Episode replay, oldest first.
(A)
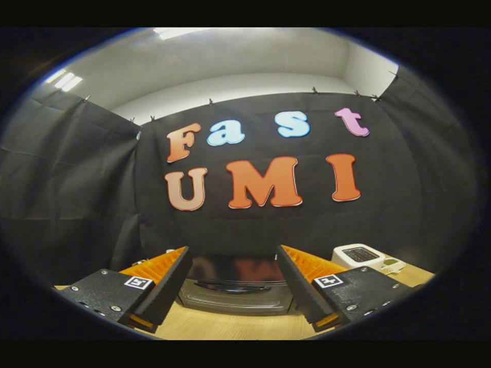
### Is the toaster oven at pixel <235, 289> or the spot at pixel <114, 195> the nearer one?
toaster oven at pixel <235, 289>

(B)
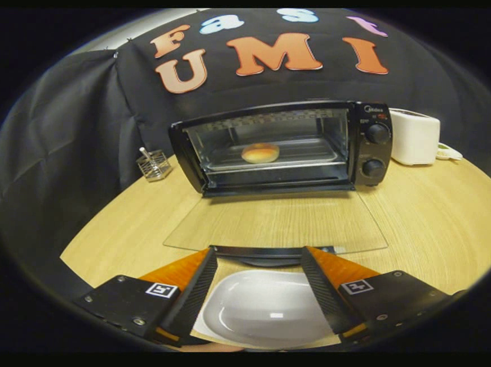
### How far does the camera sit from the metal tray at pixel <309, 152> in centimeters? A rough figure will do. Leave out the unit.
35

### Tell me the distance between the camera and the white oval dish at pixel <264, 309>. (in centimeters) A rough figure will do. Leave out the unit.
16

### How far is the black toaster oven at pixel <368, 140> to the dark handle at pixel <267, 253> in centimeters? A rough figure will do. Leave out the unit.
25

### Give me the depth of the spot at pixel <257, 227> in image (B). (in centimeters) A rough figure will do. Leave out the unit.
31

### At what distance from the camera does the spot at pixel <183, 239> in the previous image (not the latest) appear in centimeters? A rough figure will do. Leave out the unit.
92

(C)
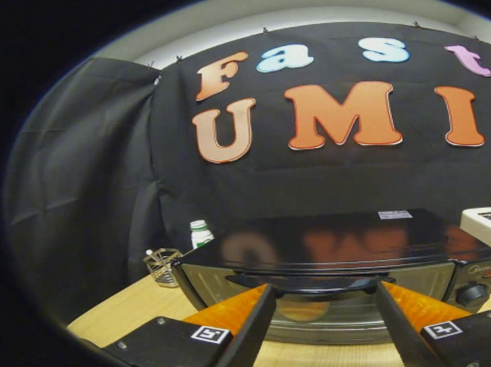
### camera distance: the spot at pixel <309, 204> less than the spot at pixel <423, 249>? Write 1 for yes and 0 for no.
0

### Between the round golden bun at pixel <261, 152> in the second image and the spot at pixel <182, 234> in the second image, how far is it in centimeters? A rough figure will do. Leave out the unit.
23

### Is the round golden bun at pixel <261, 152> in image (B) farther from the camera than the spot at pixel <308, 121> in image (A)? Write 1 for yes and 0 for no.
0

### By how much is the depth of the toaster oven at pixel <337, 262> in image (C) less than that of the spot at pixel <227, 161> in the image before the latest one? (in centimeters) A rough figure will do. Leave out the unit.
22

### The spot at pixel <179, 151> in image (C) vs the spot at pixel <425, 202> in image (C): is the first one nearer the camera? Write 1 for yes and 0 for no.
0

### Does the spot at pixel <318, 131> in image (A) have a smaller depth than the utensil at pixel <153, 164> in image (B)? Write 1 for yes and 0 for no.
0

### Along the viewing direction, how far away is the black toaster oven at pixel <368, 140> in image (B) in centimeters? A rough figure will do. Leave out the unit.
24

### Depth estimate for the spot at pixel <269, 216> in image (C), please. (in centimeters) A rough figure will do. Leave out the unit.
82

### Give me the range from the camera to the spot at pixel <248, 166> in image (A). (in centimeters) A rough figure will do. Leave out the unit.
89

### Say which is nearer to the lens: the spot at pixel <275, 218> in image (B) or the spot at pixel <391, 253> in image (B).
spot at pixel <391, 253> in image (B)

